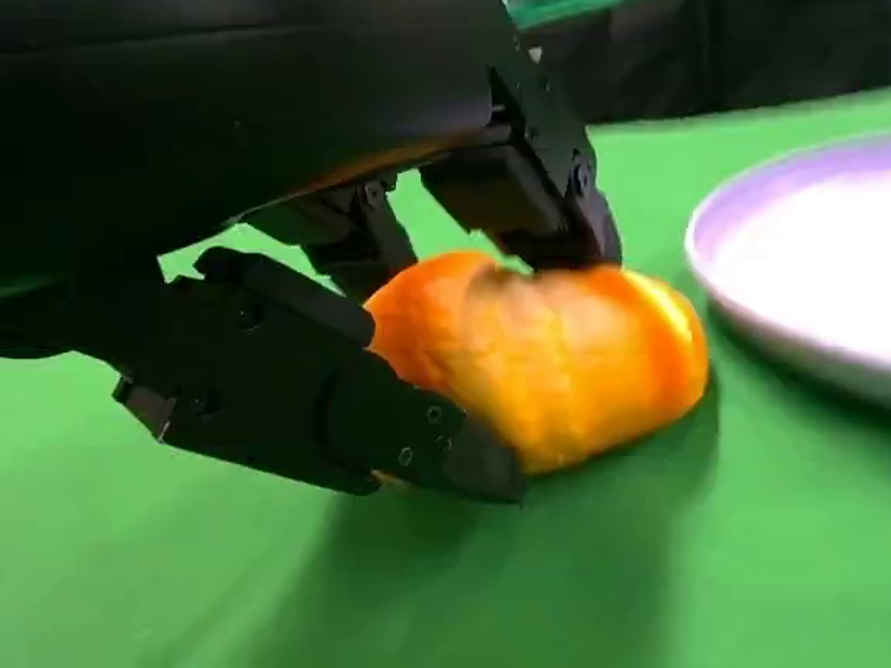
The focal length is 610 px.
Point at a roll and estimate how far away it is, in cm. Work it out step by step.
Position in the image: (542, 361)
Edge pixels: (522, 470), (543, 273)
Size in the image = sqrt((543 - 522)**2 + (470 - 273)**2) = 198 px
Real size ~ 4.5 cm
Depth = focal length * real size / size in the image = 610 * 4.5 / 198 = 13.9 cm
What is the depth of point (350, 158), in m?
0.07
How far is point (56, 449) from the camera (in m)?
0.22
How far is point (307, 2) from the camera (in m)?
0.07
